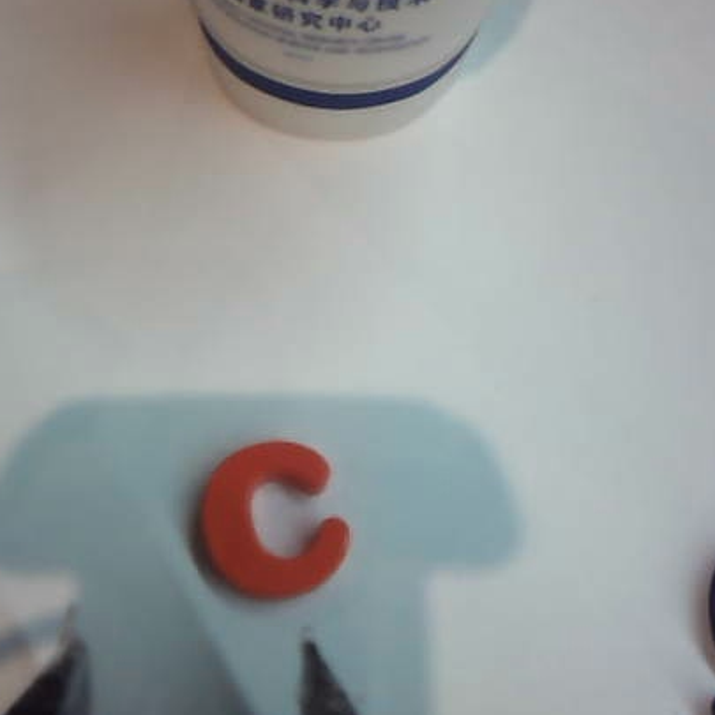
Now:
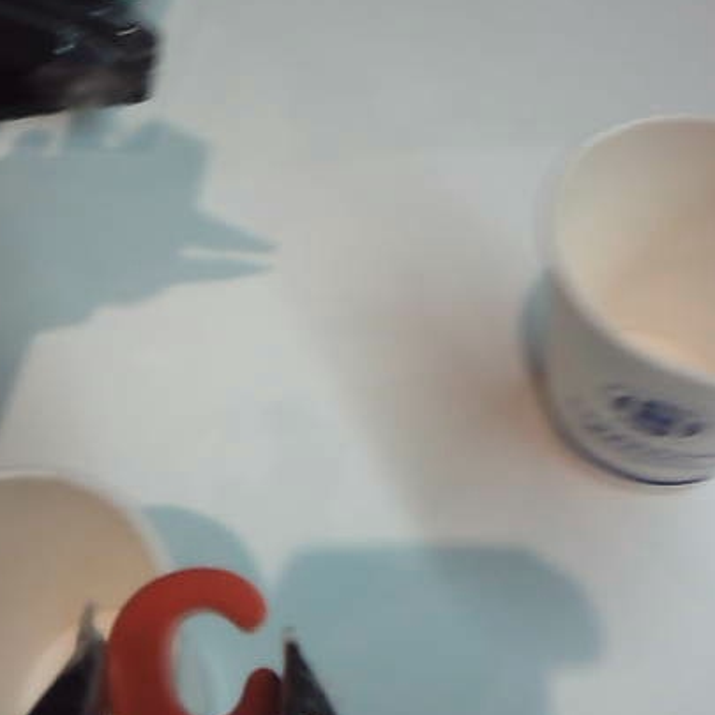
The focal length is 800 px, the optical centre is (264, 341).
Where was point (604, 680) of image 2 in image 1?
[280, 392]
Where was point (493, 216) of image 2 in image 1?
out of view
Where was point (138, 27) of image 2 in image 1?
moved
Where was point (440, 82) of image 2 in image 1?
out of view
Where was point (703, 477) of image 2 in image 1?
[413, 86]
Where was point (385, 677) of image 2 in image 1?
out of view
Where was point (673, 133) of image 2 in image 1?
out of view
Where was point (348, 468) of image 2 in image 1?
out of view
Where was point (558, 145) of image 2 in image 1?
out of view
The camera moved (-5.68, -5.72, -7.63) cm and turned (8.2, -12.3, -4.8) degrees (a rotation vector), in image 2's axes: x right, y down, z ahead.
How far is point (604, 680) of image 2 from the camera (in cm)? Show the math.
Same point in image 1: (280, 392)
Lens distortion: small
With the camera's turn undone = (280, 392) rotated by (-8.2, 12.3, 4.8) degrees = (448, 521)
Shift in y = 521 - 680 = -159 px
Pixels from centre = 521 - 341 = 180 px
Depth = (focal length · move down - pixels from centre · move ahead) / shift = (800 · (-5.72) - 180 · (-7.63)) / (-159) = (-4576 - (-1373.4)) / (-159) = -3202.6 / (-159) = 20.1 cm
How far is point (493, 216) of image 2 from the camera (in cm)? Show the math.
Same point in image 1: out of view, so can't triangulate
Depth ≈ 28.6 cm
